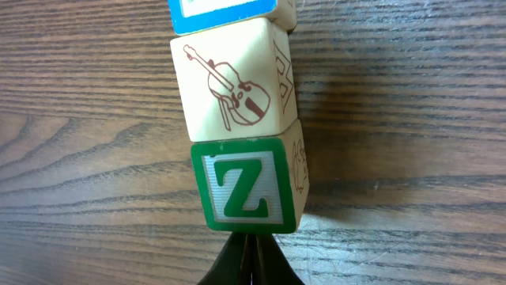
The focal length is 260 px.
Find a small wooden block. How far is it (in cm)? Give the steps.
Pixel: (232, 64)
Edge pixels: (226, 26), (248, 136)
Size in the image = √((248 − 226)² + (136 − 26)²) = 112 px
Physical size ≈ 3.0 cm
Distance = focal length × physical size / size in the image = 260 × 3.0 / 112 = 7.0 cm
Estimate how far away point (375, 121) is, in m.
0.09
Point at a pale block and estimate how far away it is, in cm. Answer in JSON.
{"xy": [198, 15], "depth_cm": 6.9}
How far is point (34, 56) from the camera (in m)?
0.13
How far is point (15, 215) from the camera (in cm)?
17.6
